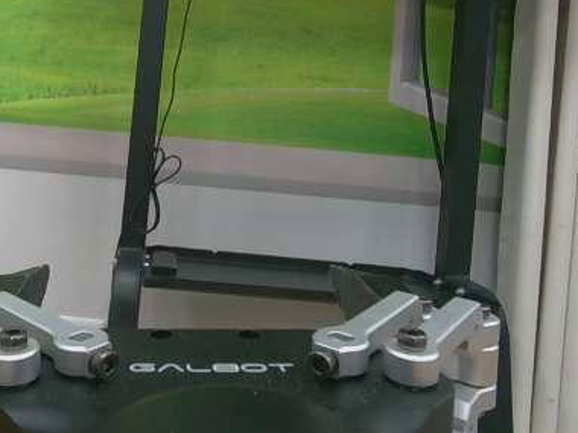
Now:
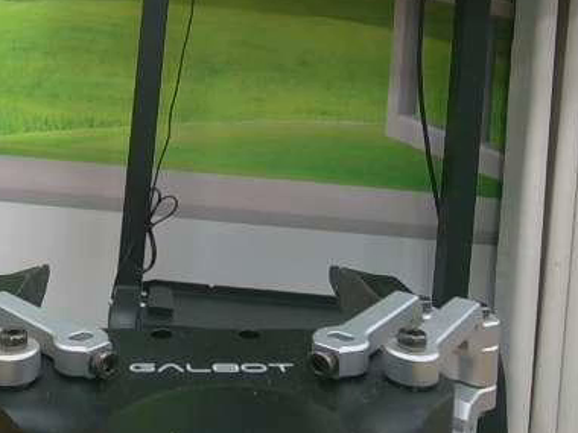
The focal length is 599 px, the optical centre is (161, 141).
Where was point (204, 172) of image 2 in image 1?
[207, 139]
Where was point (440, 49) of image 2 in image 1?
[443, 16]
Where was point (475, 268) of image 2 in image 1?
[478, 235]
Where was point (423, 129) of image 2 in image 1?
[426, 96]
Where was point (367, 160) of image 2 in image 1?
[370, 127]
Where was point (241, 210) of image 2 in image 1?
[243, 177]
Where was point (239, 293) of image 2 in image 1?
[242, 258]
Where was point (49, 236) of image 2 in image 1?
[52, 203]
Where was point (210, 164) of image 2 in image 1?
[213, 131]
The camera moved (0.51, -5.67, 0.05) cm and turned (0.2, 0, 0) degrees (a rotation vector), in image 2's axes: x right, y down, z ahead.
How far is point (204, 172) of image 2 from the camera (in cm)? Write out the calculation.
In image 1: (207, 139)
Lens distortion: small
With the camera's turn undone = (207, 139) rotated by (-0.2, 0, 0) degrees = (207, 141)
Disparity in y = 141 - 172 = -31 px
Pixels from centre = 141 - 141 = 0 px
Depth = (focal length · move down - pixels from centre · move ahead) / disparity = (599 · (-5.67) - 0 · 0.05) / (-31) = (-3396.33 - 0) / (-31) = -3396.33 / (-31) = 109.6 cm
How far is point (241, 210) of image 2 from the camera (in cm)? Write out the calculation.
In image 1: (243, 177)
Lens distortion: small
With the camera's turn undone = (243, 177) rotated by (-0.2, 0, 0) degrees = (243, 179)
Disparity in y = 179 - 210 = -31 px
Pixels from centre = 179 - 141 = 38 px
Depth = (focal length · move down - pixels from centre · move ahead) / disparity = (599 · (-5.67) - 38 · 0.05) / (-31) = (-3396.33 - 1.9) / (-31) = -3398.23 / (-31) = 109.6 cm
